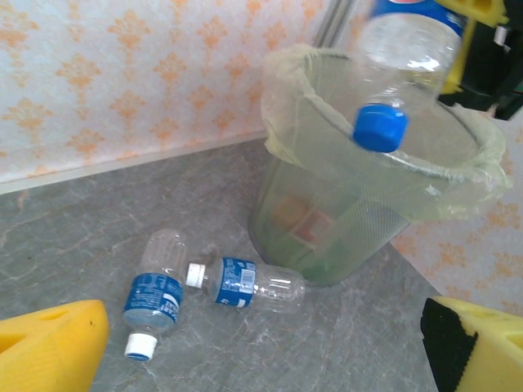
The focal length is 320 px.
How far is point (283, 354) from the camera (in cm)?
43.1
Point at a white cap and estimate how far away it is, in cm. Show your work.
Location: (140, 346)
Edge pixels: (127, 343), (154, 351)
Apparent span = √((154 - 127)² + (351 - 343)²) = 28 px
True span ≈ 3.0 cm
Distance = focal length · true span / apparent span = 320 · 3.0 / 28 = 34.3 cm
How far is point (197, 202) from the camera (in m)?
0.571
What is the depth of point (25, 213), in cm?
45.9
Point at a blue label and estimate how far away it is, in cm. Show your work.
Location: (237, 289)
Edge pixels: (233, 305), (240, 260)
Apparent span = √((240 - 233)² + (305 - 260)²) = 46 px
True span ≈ 5.9 cm
Distance = focal length · true span / apparent span = 320 · 5.9 / 46 = 41.0 cm
